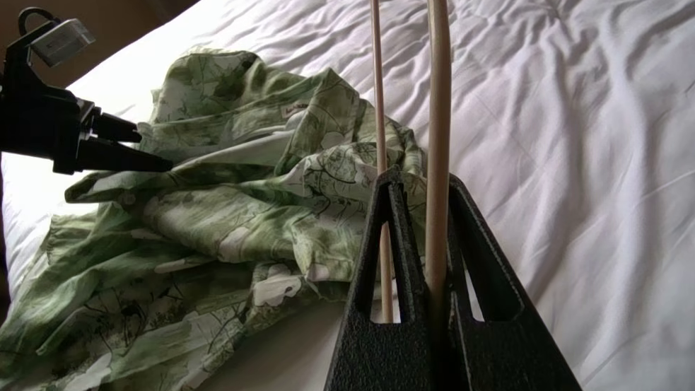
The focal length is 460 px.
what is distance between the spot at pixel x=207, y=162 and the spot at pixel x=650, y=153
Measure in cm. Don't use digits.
Forty-three centimetres
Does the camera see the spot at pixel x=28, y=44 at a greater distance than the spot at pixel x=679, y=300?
Yes
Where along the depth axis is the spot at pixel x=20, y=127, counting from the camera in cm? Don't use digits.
Forty-five centimetres
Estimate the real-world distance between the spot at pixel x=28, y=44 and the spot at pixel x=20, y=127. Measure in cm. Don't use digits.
Eight centimetres
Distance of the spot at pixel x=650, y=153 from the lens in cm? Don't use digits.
Thirty-six centimetres
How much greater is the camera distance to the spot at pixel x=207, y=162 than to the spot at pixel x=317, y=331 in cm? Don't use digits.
Twelve centimetres
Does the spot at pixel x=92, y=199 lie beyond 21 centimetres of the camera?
Yes
